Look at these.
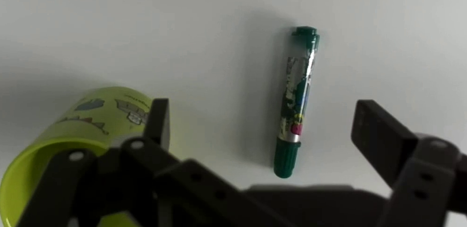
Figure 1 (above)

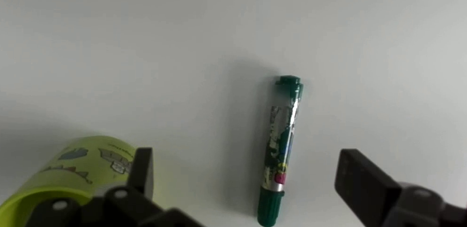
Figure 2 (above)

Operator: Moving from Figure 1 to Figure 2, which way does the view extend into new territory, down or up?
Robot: Up
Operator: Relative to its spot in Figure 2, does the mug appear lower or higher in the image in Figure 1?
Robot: Higher
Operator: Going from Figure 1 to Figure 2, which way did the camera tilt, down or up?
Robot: Up
